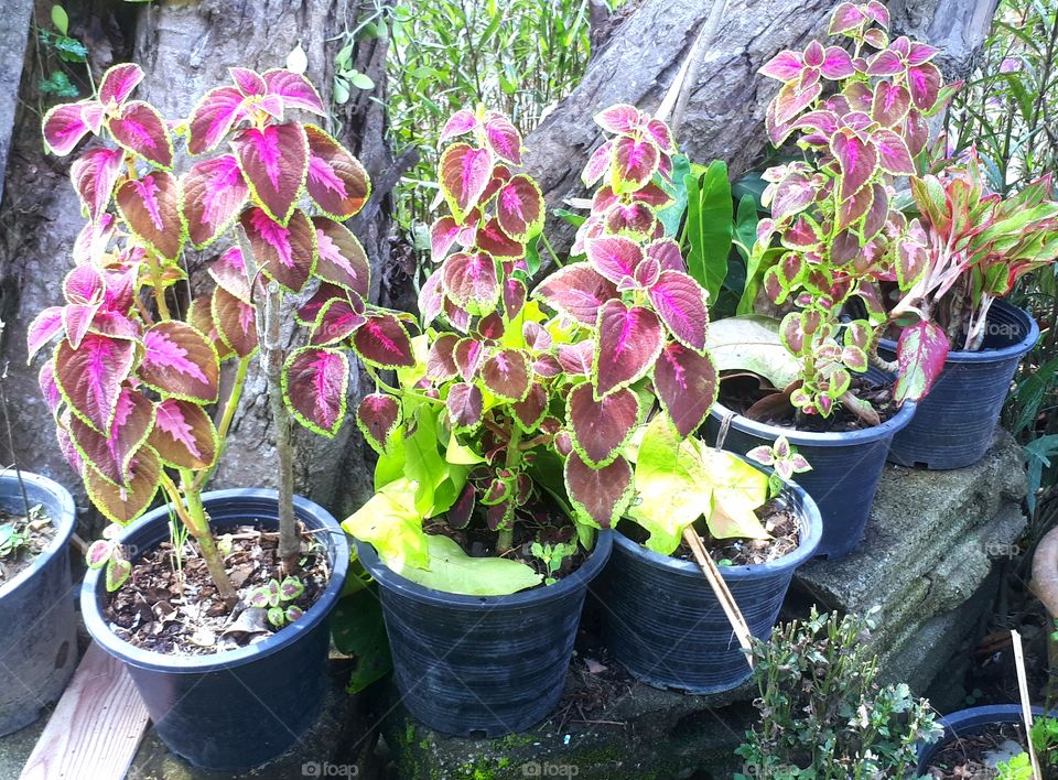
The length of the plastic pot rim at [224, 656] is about 25 cm.
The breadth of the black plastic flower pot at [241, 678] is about 23 cm.
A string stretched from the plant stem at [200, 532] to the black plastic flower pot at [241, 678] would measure 14 cm.
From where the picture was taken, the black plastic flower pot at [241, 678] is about 125 cm away.
